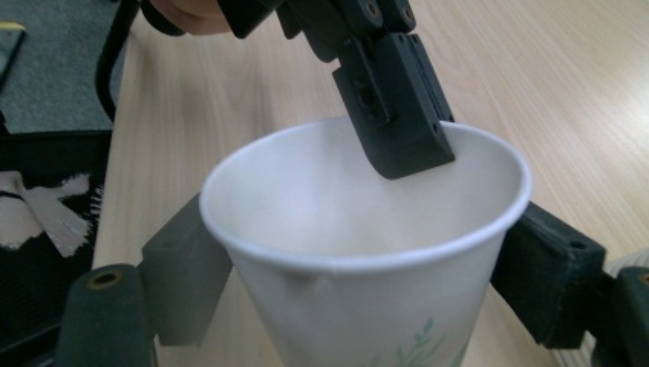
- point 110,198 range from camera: 17.8 centimetres
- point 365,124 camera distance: 9.4 centimetres
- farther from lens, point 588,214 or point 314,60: point 314,60
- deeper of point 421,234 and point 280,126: point 280,126
